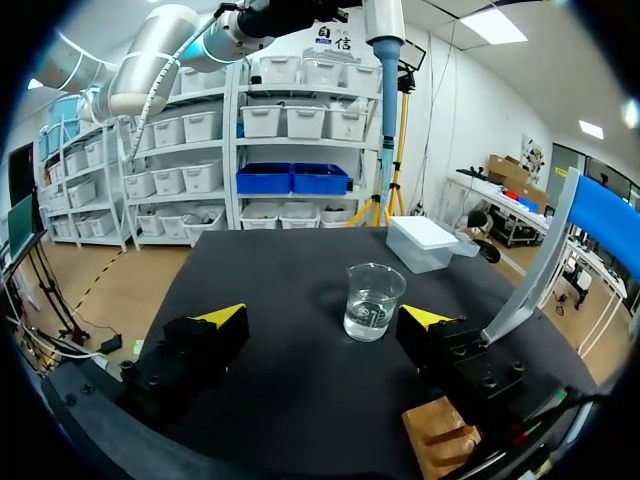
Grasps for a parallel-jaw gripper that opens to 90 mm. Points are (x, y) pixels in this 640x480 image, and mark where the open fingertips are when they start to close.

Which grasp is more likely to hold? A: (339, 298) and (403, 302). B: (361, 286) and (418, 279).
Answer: A

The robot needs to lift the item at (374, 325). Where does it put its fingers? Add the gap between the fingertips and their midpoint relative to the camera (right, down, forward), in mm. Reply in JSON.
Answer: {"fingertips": [[335, 289], [406, 307]], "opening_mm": 90, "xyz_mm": [55, 79, 239]}

